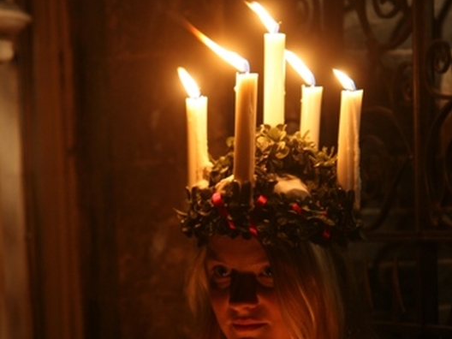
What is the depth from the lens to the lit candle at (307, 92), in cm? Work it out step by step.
Opposite edges: (297, 55), (316, 147)
Actual span across the line of sight: about 19.4 cm
Apparent span = sqrt((316 - 297)^2 + (147 - 55)^2) = 94 px
Focal length: about 1230 px
Depth = focal length * actual span / apparent span = 1230 * 19.4 / 94 = 253.9 cm
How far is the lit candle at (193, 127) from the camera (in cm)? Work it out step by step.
Opposite edges: (183, 68), (194, 185)
Actual span across the line of sight: about 24.2 cm
Apparent span = sqrt((194 - 183)^2 + (185 - 68)^2) = 118 px
Depth = focal length * actual span / apparent span = 1230 * 24.2 / 118 = 252.3 cm
